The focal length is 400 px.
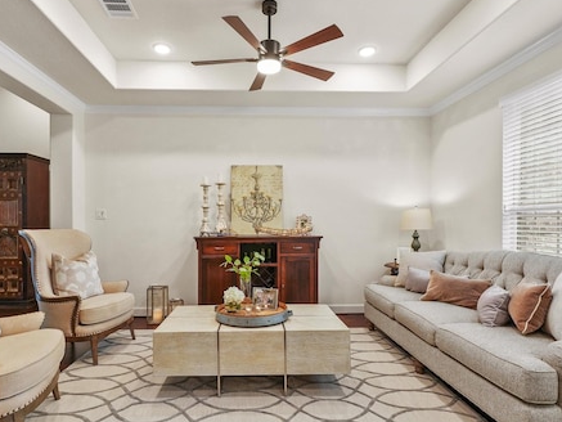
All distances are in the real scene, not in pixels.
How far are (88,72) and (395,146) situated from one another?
3.71 metres

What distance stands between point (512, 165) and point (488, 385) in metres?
2.31

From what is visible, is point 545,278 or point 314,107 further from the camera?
point 314,107

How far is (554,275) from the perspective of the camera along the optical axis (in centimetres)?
279

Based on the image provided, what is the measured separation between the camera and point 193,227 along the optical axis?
16.3 feet

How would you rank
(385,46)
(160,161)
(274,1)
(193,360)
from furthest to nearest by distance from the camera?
(160,161) → (385,46) → (274,1) → (193,360)

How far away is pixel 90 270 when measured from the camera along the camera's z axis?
11.9 feet

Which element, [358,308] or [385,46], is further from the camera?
[358,308]

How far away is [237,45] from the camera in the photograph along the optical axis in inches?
154

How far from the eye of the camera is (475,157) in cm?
434

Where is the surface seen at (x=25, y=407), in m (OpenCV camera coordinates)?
(-1.32, 1.01, 1.96)

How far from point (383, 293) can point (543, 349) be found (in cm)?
172

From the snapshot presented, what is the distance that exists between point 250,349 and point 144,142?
327 cm

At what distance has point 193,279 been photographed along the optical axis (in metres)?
4.95

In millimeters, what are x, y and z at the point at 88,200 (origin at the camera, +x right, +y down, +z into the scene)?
(-2434, -136, 4841)

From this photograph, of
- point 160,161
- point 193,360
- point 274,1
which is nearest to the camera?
point 193,360

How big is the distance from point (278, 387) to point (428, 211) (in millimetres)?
2920

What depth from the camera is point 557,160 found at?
328 centimetres

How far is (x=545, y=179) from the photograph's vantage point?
3388mm

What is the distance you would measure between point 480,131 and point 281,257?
2.48m

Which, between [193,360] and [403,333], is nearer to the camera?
[193,360]

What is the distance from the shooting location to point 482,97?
166 inches

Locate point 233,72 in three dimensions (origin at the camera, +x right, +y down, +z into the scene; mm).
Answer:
(-535, -1521, 4362)
